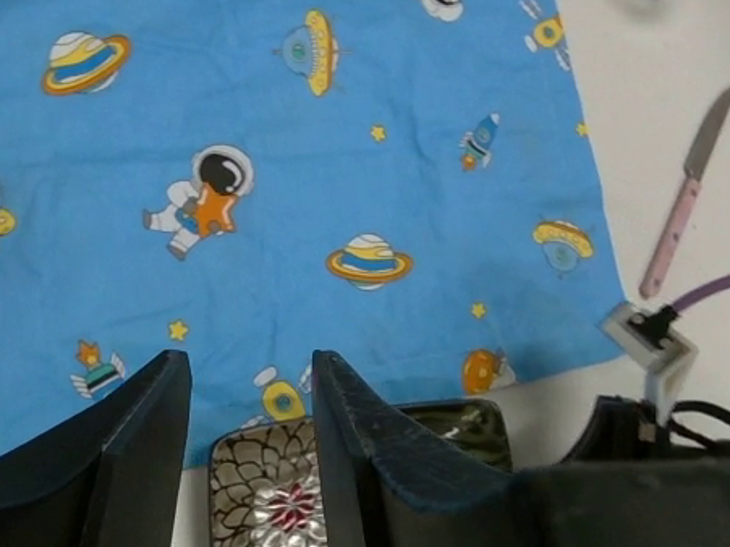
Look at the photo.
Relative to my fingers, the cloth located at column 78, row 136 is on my left.
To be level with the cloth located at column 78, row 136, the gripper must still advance 21.5cm.
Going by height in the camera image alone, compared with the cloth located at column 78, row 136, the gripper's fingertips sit lower.
